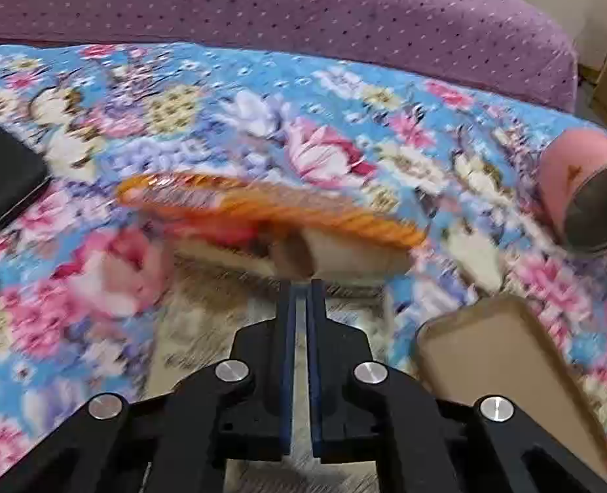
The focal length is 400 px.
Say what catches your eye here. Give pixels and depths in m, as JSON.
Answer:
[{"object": "orange wrapper", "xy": [274, 207], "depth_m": 0.158}, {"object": "brown paper roll", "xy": [340, 256], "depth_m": 0.162}, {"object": "tan phone case", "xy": [503, 380], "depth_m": 0.165}, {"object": "flat printed snack packet", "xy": [209, 308], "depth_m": 0.162}]

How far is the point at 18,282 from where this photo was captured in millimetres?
154

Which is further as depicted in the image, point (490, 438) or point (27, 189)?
point (27, 189)

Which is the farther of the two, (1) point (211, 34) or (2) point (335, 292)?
(1) point (211, 34)

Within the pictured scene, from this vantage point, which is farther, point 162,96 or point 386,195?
point 162,96

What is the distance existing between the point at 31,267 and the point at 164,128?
119 millimetres

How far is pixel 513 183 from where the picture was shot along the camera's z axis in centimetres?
25.9

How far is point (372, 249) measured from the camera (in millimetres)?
166

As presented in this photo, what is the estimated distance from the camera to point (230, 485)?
0.121 meters

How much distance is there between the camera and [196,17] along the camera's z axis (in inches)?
27.93

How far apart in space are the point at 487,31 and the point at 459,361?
33.51 inches

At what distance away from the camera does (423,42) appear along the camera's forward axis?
769mm

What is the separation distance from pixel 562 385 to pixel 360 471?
0.371ft

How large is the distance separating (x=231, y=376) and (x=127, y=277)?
115 mm

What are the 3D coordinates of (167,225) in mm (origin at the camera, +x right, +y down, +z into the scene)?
(-66, -9, 190)

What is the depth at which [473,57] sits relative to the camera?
0.791 meters

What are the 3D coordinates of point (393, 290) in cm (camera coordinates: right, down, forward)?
(4.3, 2.2, 19.3)

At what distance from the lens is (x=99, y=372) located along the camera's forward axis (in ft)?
0.469
